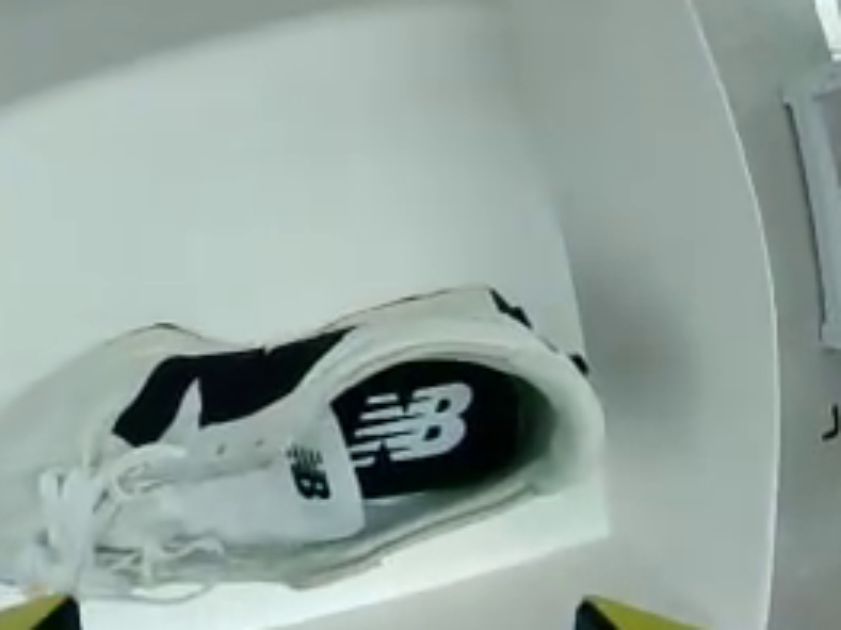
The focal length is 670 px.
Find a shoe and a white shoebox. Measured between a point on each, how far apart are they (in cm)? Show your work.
Shoe: at (187, 465), depth: about 23.6 cm
White shoebox: at (257, 100), depth: about 30.1 cm
Difference across the image: about 16.2 cm
Depth difference = 30.1 - 23.6 = 6.5 cm
Straight-line distance = sqrt(difference across the image^2 + depth difference^2) = sqrt(16.2^2 + 6.5^2) = 17.5 cm
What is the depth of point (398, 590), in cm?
33.5
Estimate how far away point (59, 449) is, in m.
0.261
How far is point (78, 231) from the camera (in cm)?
30.5
